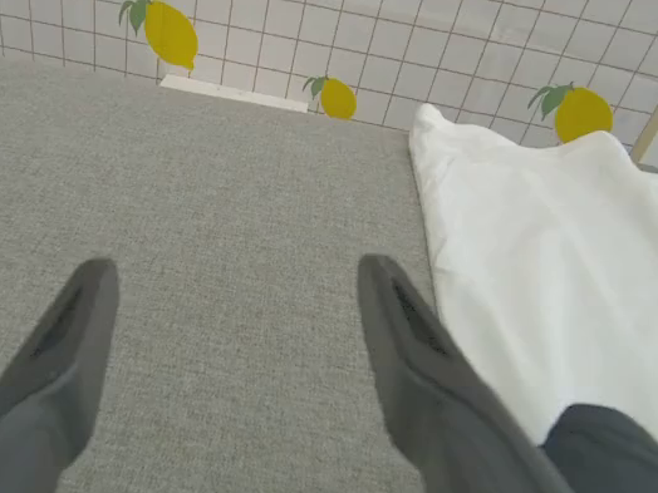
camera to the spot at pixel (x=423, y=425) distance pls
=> 3.6 inches.
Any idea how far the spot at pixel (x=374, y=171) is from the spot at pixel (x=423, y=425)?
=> 10.8 inches.
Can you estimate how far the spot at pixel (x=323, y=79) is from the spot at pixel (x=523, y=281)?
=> 26.7 inches.
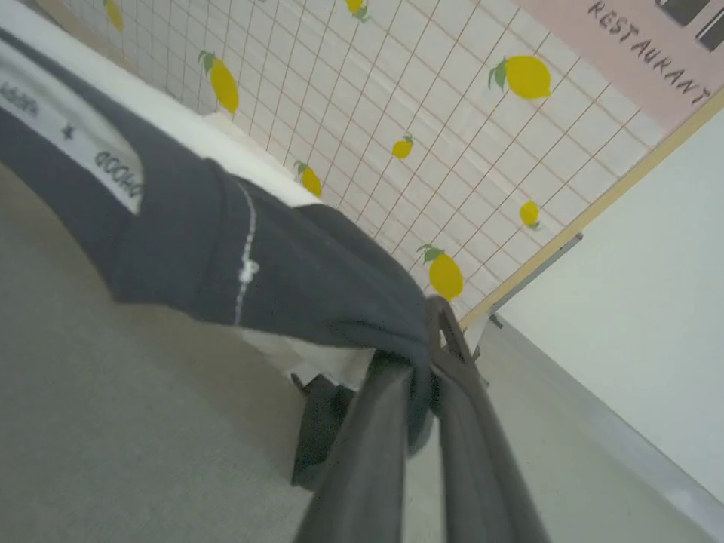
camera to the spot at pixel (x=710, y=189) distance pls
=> 21.3 inches.
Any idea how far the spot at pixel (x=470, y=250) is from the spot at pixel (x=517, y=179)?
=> 6.2 inches.
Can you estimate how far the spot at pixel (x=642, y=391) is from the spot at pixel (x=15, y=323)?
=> 41.6 inches.
